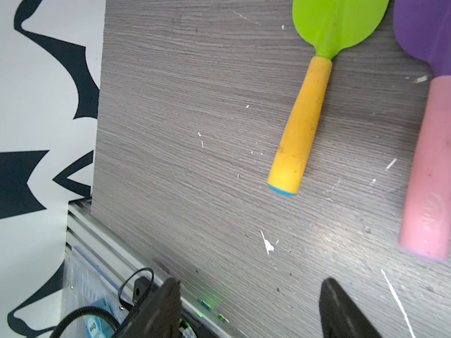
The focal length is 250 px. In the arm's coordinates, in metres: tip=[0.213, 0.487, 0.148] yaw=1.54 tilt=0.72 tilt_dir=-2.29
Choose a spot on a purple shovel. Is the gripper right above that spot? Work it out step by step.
Purple shovel: at (450, 88)
Going straight down, the gripper lands at: (344, 210)
Gap right in the picture ≈ 0.064 m
Gap up in the picture ≈ 0.082 m
Picture right, in the arm's axes = (cos(yaw), sin(yaw)) = (cos(1.54), sin(1.54)) = (0.031, 1.000)
Picture up, in the arm's axes = (-sin(yaw), cos(yaw)) = (-1.000, 0.031)
Move = gap right * picture right + gap up * picture up = 0.064 * (0.031, 1.000) + 0.082 * (-1.000, 0.031) = (-0.080, 0.067) m
New position = tip + move = (0.213, 0.487) + (-0.080, 0.067) = (0.133, 0.554) m
Distance to move = sqrt((-0.080)^2 + 0.067^2) = 0.104 m
Lined up (within 0.02 m)? 0.104 >= 0.02, so no
